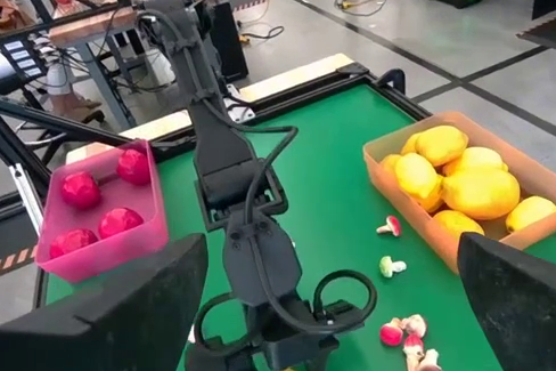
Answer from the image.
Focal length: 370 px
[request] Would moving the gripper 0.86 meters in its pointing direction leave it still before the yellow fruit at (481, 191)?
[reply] nope
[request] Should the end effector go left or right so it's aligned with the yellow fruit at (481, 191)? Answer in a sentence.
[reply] Measured against the claw, the yellow fruit at (481, 191) lies right.
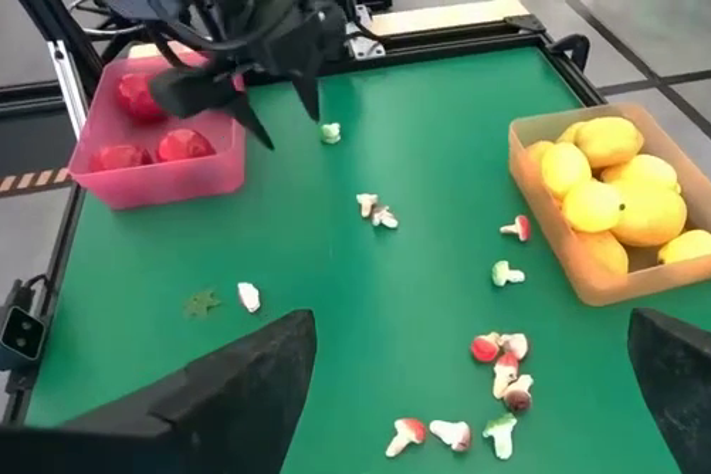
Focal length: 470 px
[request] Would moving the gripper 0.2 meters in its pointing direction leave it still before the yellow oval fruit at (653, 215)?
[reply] yep
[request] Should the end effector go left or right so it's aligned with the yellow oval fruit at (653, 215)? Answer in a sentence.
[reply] Measured against the claw, the yellow oval fruit at (653, 215) lies right.
